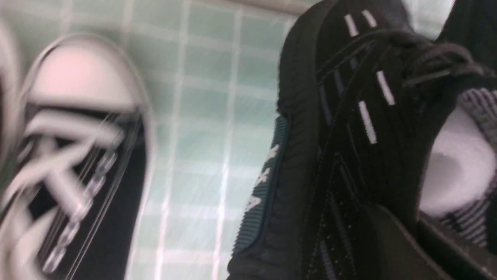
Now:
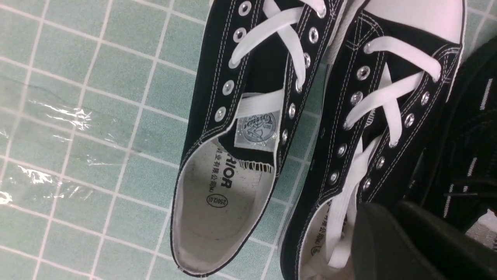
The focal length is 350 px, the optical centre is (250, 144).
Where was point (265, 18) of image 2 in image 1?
out of view
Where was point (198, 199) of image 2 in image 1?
out of view
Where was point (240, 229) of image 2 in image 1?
out of view
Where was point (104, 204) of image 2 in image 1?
out of view
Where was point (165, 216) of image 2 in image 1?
out of view
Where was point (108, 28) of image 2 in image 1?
out of view
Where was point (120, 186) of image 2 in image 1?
out of view
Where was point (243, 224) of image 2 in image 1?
out of view
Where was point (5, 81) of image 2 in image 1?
out of view
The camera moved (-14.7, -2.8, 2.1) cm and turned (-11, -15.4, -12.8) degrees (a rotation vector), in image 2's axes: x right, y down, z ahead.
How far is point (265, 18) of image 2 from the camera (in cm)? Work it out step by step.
Match in image 1: out of view, so can't triangulate
Depth by eye: about 21.7 cm
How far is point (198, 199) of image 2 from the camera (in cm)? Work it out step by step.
Match in image 1: out of view, so can't triangulate
Depth by eye: about 27.7 cm
